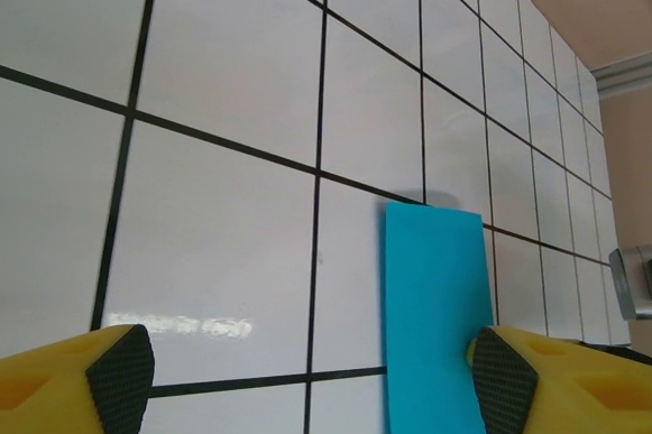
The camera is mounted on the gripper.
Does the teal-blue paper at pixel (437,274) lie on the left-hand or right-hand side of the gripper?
Should be right.
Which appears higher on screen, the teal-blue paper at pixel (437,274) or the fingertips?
The teal-blue paper at pixel (437,274) is higher in the photo.
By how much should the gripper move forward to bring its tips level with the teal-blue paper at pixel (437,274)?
The teal-blue paper at pixel (437,274): 0.157 m.
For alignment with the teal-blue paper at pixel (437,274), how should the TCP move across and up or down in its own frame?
You'd move 0.080 m right and 0.103 m down.
